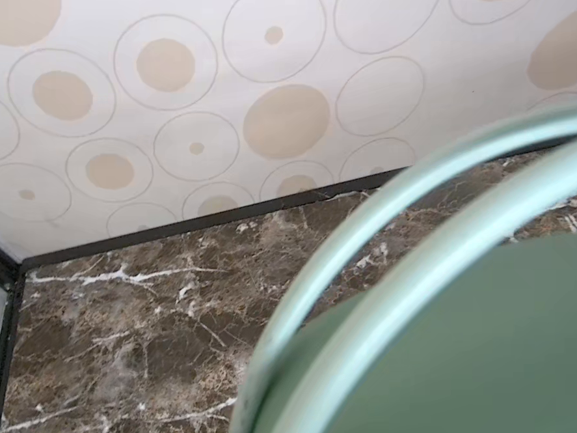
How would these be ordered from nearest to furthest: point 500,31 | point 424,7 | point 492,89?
point 424,7
point 500,31
point 492,89

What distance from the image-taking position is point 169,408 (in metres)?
0.45

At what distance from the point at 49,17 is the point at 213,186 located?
26.8 cm

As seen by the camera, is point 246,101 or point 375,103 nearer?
point 246,101

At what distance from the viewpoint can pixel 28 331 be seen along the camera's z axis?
1.692 ft

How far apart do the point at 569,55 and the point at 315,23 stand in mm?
308

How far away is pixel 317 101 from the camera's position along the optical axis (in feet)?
1.68

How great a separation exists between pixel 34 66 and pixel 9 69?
0.02 metres

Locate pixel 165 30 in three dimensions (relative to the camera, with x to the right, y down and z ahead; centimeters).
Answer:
(-11.9, -16.4, 40.5)

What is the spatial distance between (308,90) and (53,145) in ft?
0.97

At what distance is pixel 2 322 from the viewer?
0.58 metres

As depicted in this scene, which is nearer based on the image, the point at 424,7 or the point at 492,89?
the point at 424,7

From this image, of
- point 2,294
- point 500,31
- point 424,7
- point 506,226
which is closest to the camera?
point 506,226

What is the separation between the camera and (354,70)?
491 mm

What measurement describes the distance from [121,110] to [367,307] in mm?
456

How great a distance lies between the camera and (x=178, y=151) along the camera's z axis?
1.709ft

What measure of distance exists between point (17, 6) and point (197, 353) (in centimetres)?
36.3

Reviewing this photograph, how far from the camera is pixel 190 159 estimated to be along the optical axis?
0.53m

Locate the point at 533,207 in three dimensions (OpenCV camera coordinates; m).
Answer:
(0.034, -0.001, 0.067)

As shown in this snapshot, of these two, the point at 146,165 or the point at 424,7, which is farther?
the point at 146,165

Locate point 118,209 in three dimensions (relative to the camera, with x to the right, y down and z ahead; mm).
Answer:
(-234, -8, 571)

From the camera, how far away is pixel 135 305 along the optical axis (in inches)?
20.59

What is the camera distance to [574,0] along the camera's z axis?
0.48 m
